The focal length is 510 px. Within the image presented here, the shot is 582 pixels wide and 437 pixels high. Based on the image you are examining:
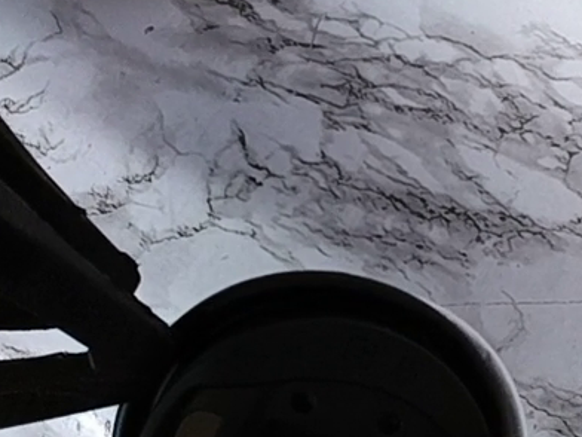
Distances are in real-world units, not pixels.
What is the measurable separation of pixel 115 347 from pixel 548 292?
0.21 m

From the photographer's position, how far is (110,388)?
83 millimetres

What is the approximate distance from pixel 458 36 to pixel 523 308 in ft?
0.47

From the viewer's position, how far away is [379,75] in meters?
0.24

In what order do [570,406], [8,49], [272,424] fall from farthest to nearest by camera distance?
[8,49], [570,406], [272,424]

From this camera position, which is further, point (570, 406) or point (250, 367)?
point (570, 406)

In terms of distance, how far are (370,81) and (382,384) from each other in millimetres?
182

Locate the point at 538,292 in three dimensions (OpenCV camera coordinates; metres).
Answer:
(0.119, 0.036, 0.226)

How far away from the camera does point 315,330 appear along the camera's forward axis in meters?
0.10

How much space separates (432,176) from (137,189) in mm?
138

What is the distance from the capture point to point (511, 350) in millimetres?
220

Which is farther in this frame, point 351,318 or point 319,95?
point 319,95

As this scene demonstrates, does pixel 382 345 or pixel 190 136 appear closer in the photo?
pixel 382 345

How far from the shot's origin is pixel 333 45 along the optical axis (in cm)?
24.6

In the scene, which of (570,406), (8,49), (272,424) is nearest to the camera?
(272,424)

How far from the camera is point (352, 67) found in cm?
24.4

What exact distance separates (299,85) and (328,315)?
0.542 feet

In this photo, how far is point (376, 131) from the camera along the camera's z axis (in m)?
0.24

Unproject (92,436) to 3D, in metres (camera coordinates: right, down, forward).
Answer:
(-0.092, 0.099, 0.210)

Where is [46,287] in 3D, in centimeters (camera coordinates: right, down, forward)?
(-3.4, 1.0, 6.6)

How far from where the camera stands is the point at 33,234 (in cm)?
6.3

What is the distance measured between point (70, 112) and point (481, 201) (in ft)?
0.68

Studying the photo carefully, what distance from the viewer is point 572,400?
216mm
